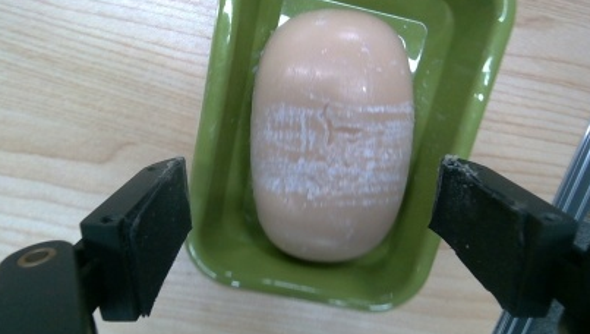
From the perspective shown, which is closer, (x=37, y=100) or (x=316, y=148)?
(x=316, y=148)

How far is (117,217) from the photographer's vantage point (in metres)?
0.063

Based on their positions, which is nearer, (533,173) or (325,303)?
(325,303)

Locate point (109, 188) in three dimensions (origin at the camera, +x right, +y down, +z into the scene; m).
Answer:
(-0.084, 0.010, 0.142)

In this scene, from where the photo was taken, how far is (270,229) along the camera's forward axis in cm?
11.4

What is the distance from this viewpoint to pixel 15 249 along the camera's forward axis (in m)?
0.151

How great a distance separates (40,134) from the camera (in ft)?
0.450

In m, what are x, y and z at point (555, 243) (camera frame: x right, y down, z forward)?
(0.051, 0.015, 0.062)

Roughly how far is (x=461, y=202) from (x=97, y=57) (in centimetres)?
14.5

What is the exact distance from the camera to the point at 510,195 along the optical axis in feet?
0.231

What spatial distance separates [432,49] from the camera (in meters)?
0.130

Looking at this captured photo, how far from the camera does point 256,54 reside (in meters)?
0.127

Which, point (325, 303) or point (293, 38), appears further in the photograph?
point (325, 303)

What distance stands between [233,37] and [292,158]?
4.8cm

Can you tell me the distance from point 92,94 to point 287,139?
9.9cm

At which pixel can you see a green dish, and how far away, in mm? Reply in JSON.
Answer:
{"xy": [226, 100], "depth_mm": 111}

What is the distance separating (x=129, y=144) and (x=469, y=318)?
186mm

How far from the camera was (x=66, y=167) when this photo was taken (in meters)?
0.140
